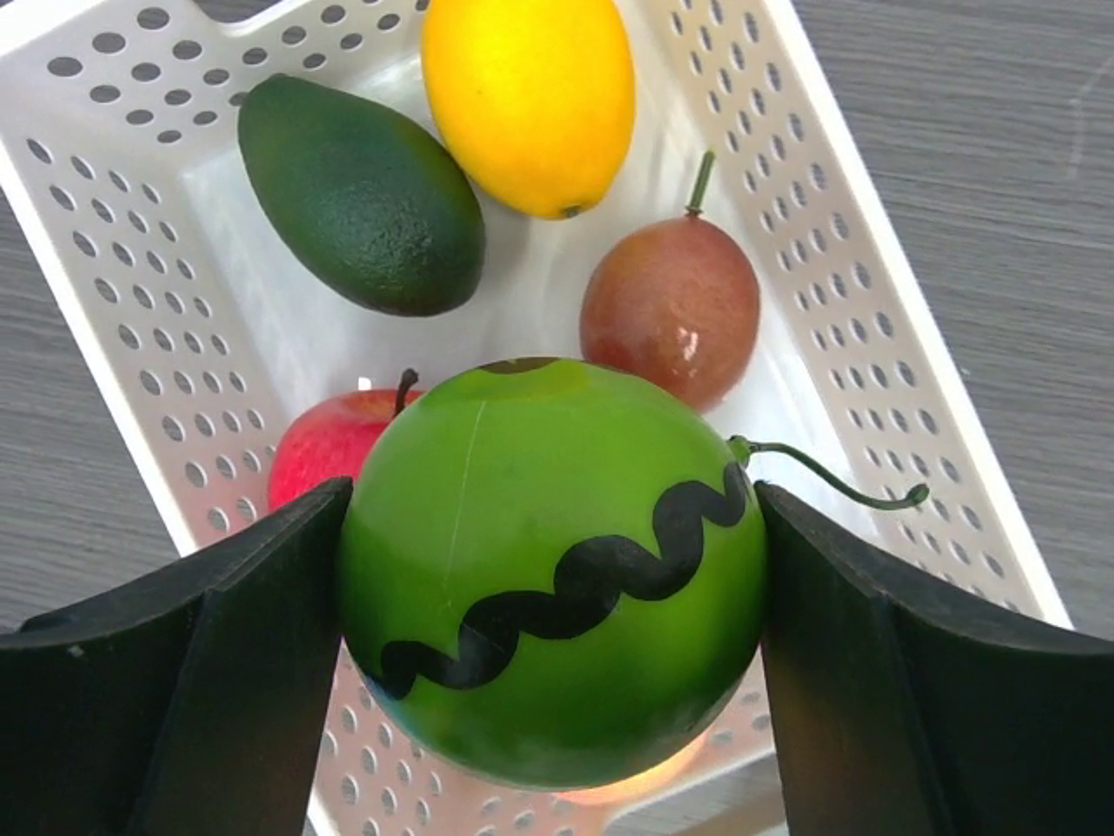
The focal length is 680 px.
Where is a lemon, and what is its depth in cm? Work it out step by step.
Pixel: (528, 77)
Endpoints: (430, 109), (634, 109)
Size in the image = 634 - 430 = 204 px
Actual size ≈ 6.3 cm
Distance = focal length · actual size / size in the image = 680 · 6.3 / 204 = 21.0 cm
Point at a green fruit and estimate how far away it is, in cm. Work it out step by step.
Pixel: (369, 201)
Endpoints: (255, 87), (467, 299)
Size in the image = √((467 - 255)² + (299 - 87)²) = 300 px
Actual size ≈ 9.7 cm
Distance = focal length · actual size / size in the image = 680 · 9.7 / 300 = 22.0 cm
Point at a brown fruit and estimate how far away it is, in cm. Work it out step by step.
Pixel: (671, 309)
Endpoints: (629, 237), (750, 357)
Size in the image = √((750 - 629)² + (357 - 237)²) = 170 px
Actual size ≈ 5.3 cm
Distance = focal length · actual size / size in the image = 680 · 5.3 / 170 = 21.2 cm
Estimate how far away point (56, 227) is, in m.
0.188
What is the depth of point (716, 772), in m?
0.211
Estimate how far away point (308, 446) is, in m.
0.198
